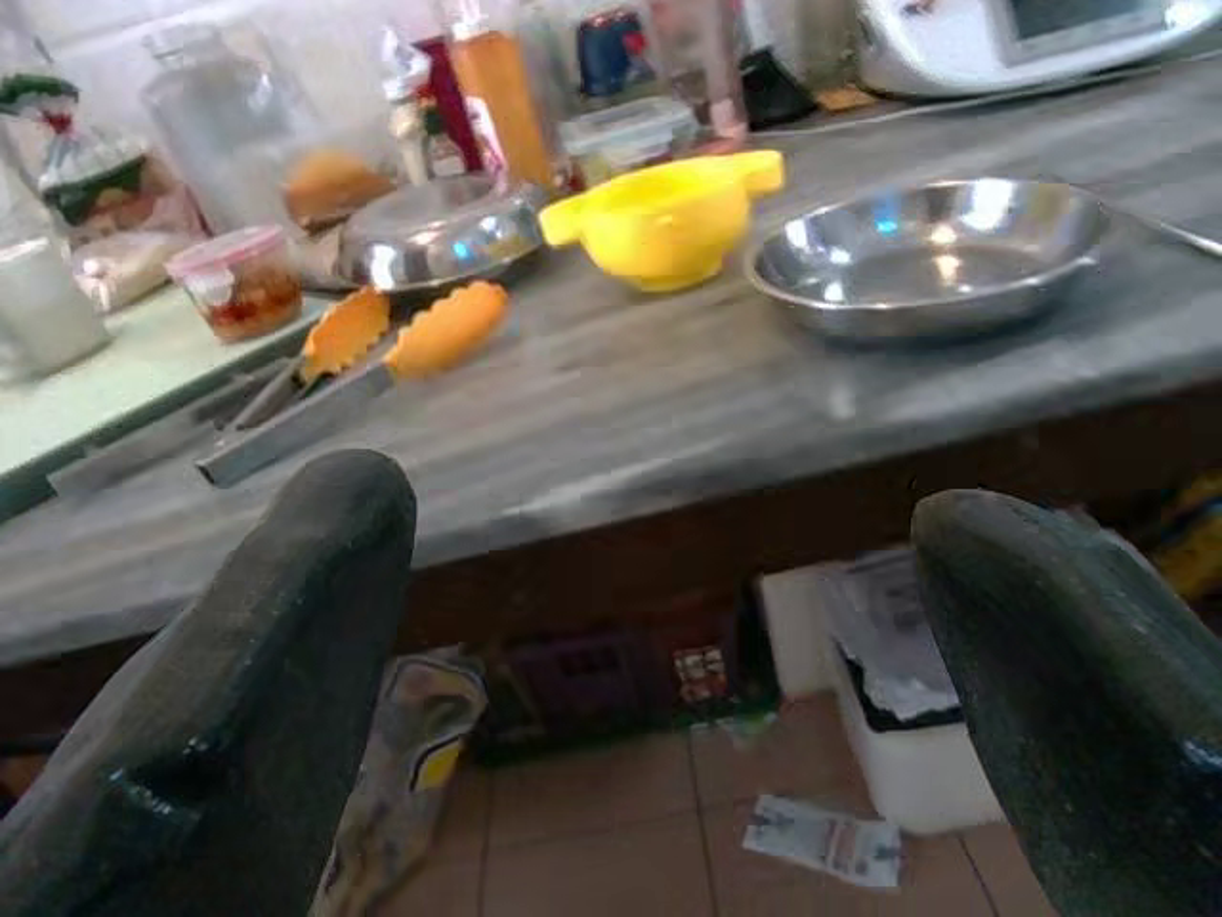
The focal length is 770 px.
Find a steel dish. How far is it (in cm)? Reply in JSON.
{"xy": [944, 258], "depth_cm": 36.8}
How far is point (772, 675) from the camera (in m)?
1.029
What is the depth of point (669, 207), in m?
0.394
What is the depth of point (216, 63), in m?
0.767
